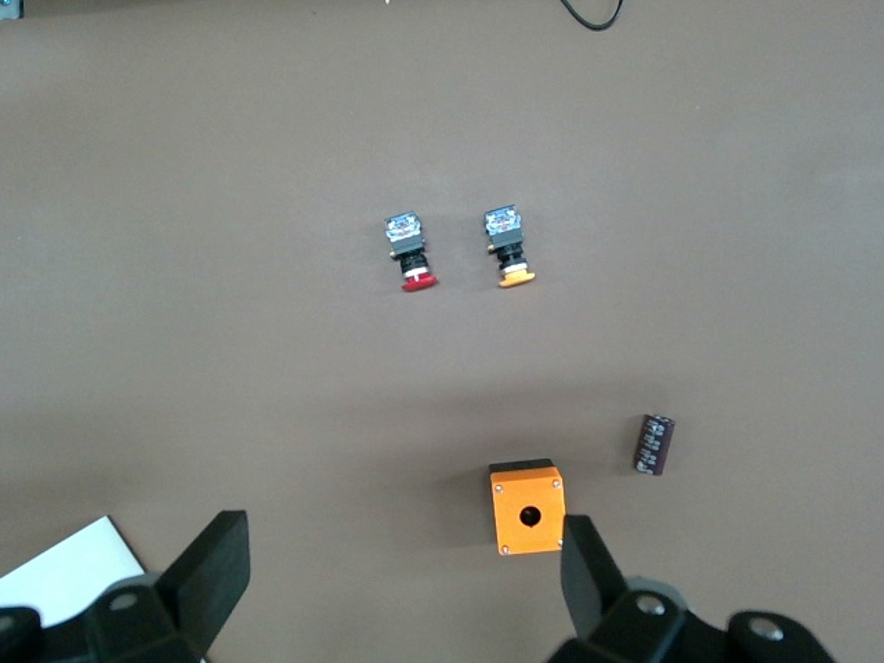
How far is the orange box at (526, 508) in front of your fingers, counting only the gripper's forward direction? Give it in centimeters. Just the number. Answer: 37.8
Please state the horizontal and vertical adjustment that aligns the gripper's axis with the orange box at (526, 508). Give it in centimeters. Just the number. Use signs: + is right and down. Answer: (10.0, 16.9)
